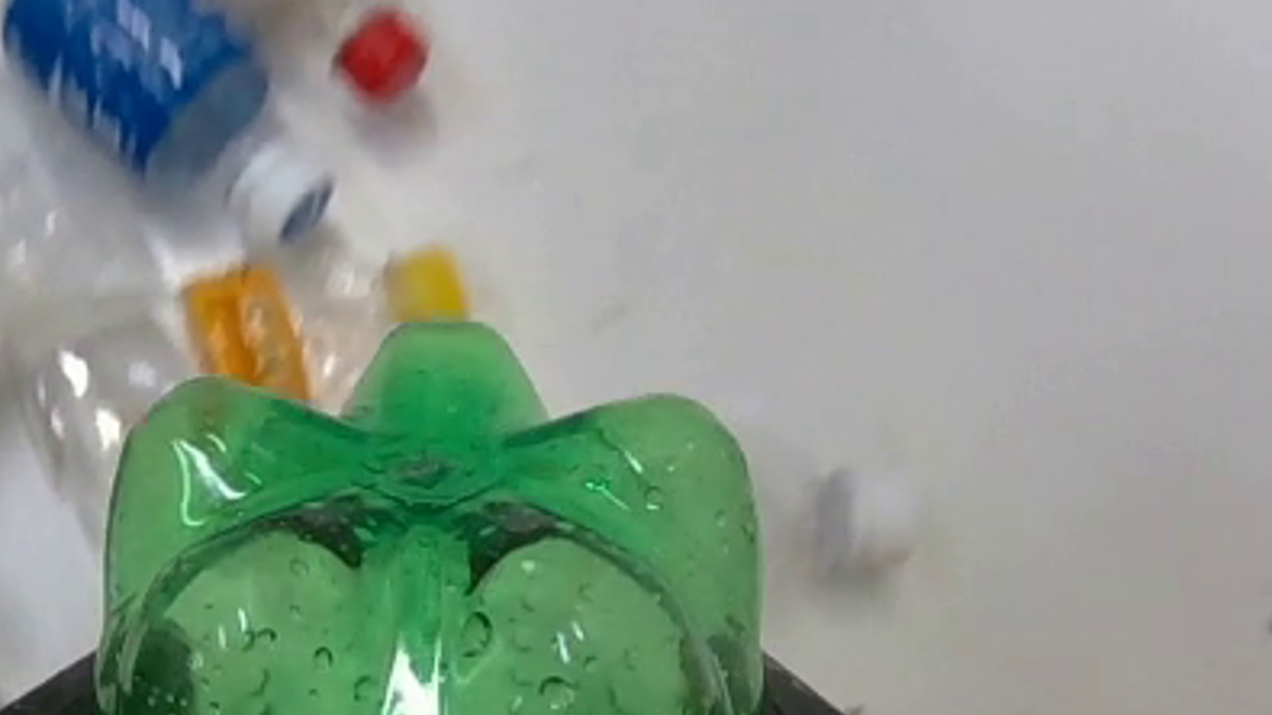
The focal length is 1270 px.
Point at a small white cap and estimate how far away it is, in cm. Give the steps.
Position in the image: (281, 194)
Edges: (239, 171), (314, 227)
Span in the image = sqrt((314 - 239)^2 + (227 - 171)^2) = 94 px
Actual span ≈ 3.2 cm
Distance = focal length * actual span / span in the image = 1270 * 3.2 / 94 = 43.2 cm
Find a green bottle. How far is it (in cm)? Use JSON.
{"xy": [433, 645], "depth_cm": 9.4}
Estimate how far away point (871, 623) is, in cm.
44.3
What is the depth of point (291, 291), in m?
0.452
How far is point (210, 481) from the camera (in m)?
0.111
